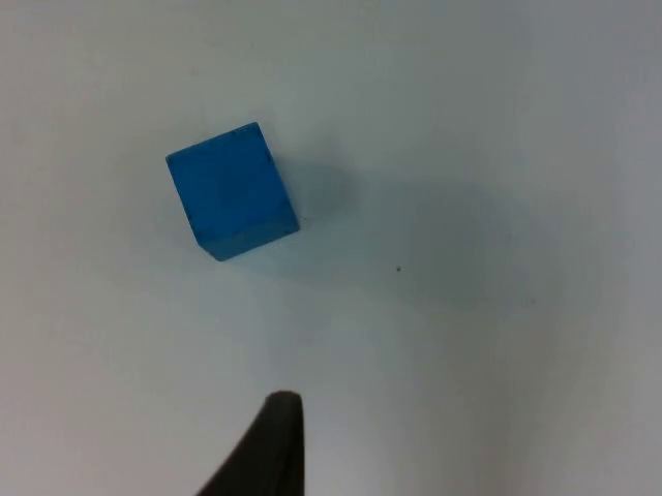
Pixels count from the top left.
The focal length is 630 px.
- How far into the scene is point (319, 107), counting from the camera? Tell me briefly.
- I'd say 37.0cm.
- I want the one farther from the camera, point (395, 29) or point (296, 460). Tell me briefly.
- Point (395, 29) is the farther one.
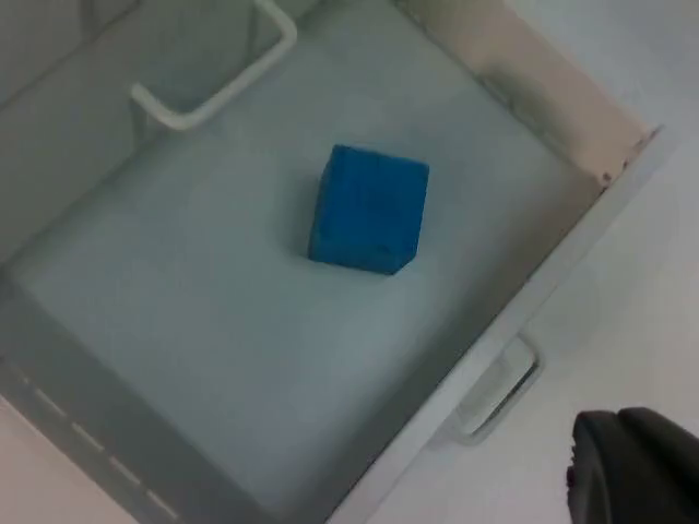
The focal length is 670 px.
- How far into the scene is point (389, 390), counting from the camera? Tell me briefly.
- I'd say 35.7cm.
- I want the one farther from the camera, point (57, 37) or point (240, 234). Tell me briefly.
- Point (240, 234) is the farther one.
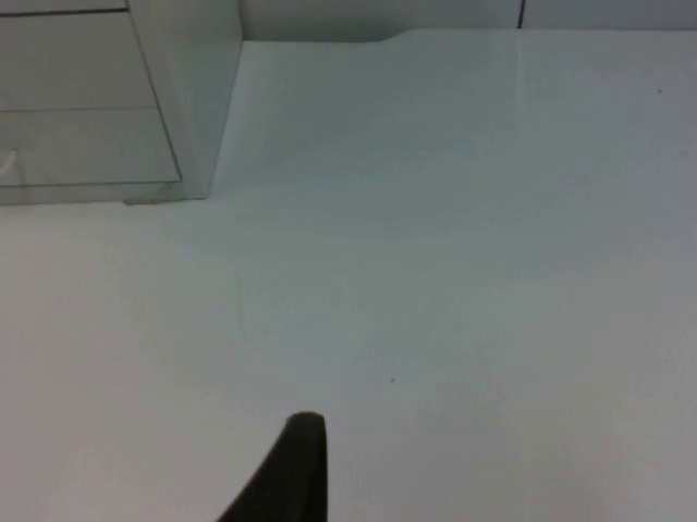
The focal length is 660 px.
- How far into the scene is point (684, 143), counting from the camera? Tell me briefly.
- I'd say 58.9cm.
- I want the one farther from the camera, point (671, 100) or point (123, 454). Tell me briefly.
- Point (671, 100) is the farther one.
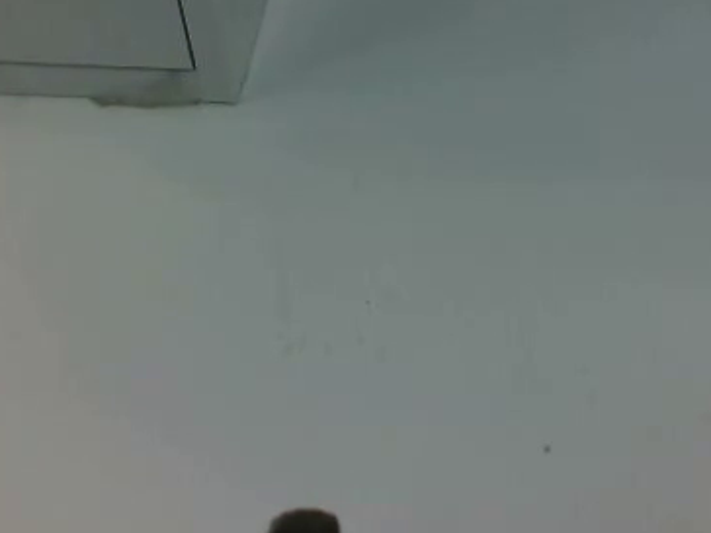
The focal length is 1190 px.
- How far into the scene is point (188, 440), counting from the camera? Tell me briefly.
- I'd say 45.9cm.
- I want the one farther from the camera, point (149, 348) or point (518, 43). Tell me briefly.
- Point (518, 43) is the farther one.
